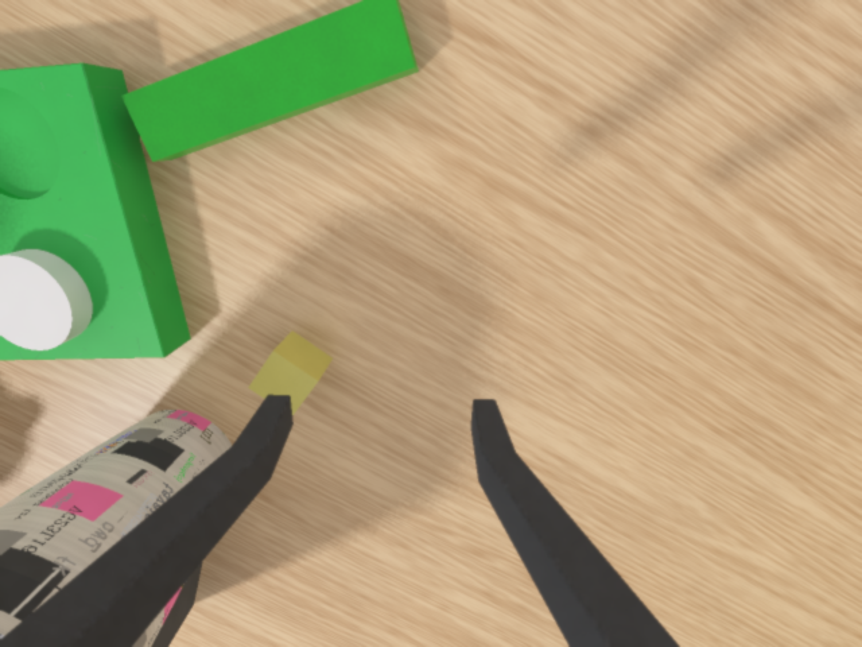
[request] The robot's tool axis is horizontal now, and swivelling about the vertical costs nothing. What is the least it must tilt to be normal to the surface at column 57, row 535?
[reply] 4 deg
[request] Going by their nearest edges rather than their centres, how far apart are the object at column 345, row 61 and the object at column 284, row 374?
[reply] 8.4 centimetres
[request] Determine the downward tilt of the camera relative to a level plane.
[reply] 68 deg
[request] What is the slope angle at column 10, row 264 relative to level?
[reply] 0 deg
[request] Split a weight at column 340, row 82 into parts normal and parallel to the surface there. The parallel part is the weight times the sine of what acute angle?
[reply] 0 deg
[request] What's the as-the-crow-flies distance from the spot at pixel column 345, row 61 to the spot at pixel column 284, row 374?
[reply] 12.4 centimetres
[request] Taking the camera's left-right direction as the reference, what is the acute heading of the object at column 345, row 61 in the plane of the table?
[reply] 17 deg
